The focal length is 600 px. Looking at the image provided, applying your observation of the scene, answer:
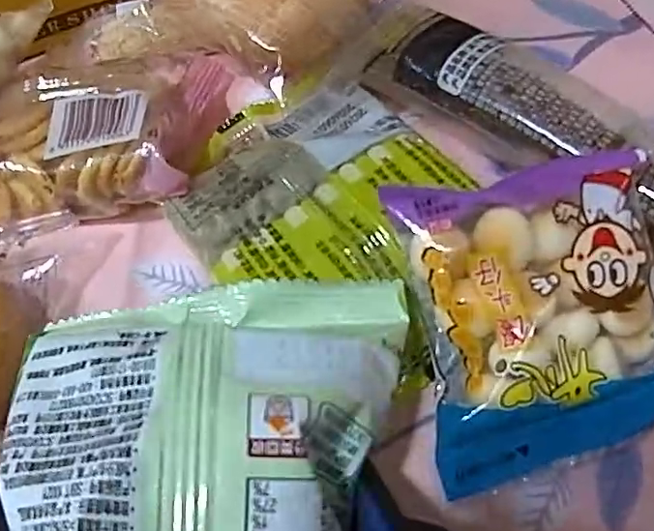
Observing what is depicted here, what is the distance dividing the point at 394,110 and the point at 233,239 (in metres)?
0.068

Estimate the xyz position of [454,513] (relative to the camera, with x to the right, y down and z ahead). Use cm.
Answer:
(3.0, 5.2, 11.9)

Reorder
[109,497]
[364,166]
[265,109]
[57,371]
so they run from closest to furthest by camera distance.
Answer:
[109,497] → [57,371] → [364,166] → [265,109]

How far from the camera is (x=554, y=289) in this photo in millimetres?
127

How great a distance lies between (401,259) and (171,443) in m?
0.070

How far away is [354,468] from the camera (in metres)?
0.107

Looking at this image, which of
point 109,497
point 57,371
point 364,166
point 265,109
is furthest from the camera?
point 265,109

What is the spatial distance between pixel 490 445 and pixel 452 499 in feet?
0.046

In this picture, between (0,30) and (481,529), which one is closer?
(481,529)

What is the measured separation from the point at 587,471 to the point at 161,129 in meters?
0.148

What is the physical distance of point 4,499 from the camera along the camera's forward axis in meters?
0.091

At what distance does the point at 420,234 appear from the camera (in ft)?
0.446

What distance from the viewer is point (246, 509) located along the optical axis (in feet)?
0.307

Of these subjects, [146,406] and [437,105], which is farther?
[437,105]

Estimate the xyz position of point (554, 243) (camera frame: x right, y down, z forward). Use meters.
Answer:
(0.052, -0.006, 0.129)

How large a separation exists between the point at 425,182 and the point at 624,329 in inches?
2.44

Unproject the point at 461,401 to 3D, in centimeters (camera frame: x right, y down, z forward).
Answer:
(3.0, 2.8, 12.4)

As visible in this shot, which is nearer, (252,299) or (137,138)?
(252,299)

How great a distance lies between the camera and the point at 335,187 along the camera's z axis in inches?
6.17

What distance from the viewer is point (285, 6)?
0.564ft

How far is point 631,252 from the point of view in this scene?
12.6cm

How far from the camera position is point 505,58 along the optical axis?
0.575ft

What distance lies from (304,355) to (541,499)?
0.206 ft
